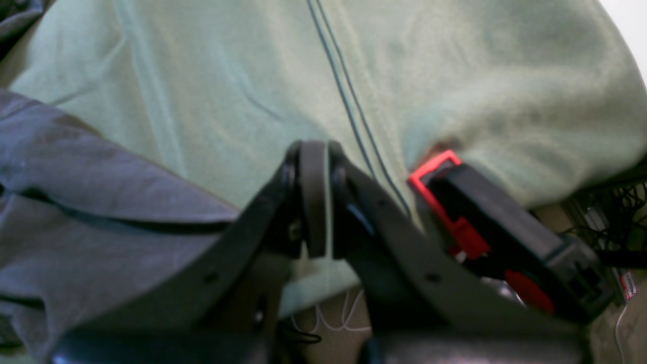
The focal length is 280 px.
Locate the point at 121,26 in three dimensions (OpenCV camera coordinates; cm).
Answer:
(-14.2, -11.0, 19.2)

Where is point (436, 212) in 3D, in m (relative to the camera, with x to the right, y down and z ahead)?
(0.063, 0.017, 0.155)

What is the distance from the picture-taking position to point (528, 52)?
174 millimetres

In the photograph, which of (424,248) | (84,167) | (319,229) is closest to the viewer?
(424,248)

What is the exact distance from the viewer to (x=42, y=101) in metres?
0.18

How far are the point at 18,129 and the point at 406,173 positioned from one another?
247 mm

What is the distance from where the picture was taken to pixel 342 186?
9.3 cm

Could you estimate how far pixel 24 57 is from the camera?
0.19 metres

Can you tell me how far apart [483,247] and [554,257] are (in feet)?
0.11

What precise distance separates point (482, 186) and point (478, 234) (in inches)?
1.04

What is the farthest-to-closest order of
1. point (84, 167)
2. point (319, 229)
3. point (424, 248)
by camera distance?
point (84, 167), point (319, 229), point (424, 248)

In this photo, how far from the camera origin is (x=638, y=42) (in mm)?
173

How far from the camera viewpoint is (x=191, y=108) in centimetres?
17.9

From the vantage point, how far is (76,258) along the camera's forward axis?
6.27 inches

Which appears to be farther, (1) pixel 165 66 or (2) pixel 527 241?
(1) pixel 165 66

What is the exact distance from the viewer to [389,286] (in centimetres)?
6.8

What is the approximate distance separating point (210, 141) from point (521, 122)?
190 millimetres

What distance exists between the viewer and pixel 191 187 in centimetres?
16.0

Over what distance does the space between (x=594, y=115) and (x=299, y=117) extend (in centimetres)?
17.8

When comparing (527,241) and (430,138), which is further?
(430,138)

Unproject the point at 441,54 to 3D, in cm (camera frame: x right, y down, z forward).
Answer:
(7.6, -8.3, 17.8)

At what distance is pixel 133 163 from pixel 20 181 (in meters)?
0.07

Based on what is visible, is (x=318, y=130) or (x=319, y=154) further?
(x=318, y=130)
